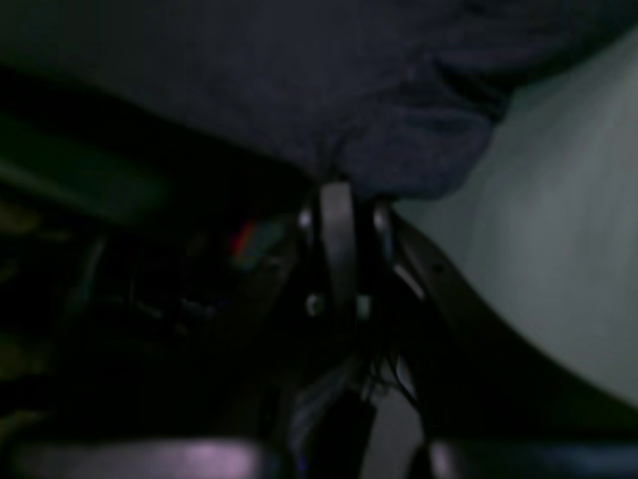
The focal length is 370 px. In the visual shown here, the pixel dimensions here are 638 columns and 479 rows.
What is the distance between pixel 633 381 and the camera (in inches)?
5.89

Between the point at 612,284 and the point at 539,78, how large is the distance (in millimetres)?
110

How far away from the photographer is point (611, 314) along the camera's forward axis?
0.514 feet

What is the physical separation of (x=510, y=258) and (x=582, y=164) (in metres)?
0.06

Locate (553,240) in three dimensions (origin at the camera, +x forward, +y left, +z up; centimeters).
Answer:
(16.9, -11.6, -0.1)

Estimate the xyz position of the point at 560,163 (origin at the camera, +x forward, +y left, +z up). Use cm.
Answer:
(17.4, -12.3, 3.9)

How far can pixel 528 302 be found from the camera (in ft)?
0.55

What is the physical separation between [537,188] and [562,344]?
0.08 meters

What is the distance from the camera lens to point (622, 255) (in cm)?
16.0

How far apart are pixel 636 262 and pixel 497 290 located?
0.216 feet

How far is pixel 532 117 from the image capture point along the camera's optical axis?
0.18 metres

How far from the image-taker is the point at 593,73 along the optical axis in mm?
178

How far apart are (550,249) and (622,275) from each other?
34 mm

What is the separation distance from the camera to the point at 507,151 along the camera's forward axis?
0.18 m

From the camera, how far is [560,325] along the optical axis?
16.2cm

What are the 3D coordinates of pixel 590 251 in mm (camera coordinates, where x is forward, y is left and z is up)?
(164, -131, -6)

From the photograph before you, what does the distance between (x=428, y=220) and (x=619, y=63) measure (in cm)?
13.0

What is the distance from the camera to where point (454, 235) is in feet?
0.60
